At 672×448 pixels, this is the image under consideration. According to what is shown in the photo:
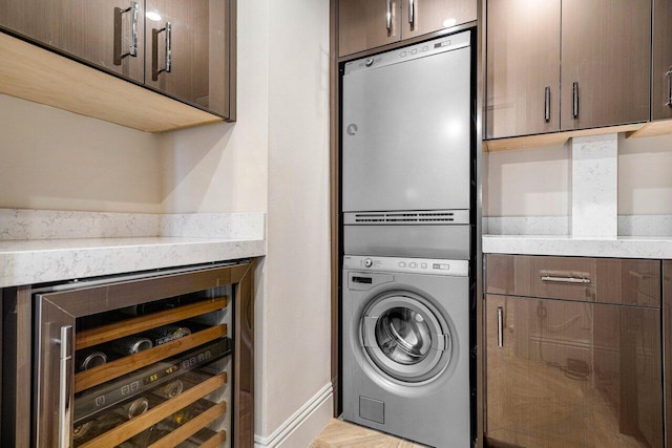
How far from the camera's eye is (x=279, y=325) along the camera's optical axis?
1.54 m

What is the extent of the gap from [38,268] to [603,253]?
6.12 ft

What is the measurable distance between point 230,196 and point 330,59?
1002mm

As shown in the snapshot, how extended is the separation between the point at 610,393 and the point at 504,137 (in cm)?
121

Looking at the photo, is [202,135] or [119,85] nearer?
[119,85]

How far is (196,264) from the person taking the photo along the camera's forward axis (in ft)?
3.94

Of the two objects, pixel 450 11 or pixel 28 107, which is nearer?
pixel 28 107

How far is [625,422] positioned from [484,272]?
2.53ft

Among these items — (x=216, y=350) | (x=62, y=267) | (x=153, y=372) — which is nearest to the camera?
(x=62, y=267)

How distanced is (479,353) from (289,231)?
1051 millimetres

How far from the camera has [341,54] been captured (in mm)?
1953

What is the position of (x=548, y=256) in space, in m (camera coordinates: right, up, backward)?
(0.92, -0.14, -1.51)

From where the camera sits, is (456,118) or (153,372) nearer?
(153,372)

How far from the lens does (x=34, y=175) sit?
135cm

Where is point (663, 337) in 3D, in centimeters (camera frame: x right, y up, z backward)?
(126, -44, -135)

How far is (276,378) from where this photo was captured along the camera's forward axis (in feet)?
4.97

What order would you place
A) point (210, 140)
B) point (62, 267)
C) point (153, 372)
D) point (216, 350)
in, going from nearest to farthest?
point (62, 267), point (153, 372), point (216, 350), point (210, 140)

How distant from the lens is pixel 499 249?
1.58m

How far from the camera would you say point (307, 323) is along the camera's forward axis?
1.74 m

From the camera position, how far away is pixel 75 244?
110 cm

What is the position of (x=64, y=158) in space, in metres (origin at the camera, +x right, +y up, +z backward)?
(-1.12, 0.27, -1.45)

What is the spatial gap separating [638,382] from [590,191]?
96 centimetres

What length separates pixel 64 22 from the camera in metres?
0.98
